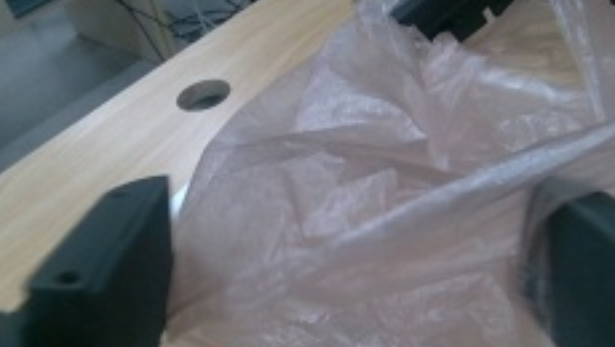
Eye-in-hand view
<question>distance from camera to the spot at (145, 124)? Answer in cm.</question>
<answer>Maybe 49.9 centimeters.</answer>
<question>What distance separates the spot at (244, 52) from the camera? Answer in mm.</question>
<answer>About 563 millimeters.</answer>
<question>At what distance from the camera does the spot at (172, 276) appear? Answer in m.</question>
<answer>That's 0.098 meters.</answer>
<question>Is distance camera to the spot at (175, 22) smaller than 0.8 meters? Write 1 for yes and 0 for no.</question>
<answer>0</answer>
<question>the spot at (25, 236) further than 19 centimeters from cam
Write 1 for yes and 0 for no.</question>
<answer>1</answer>
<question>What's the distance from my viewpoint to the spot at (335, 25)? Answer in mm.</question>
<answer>572 millimeters, roughly.</answer>
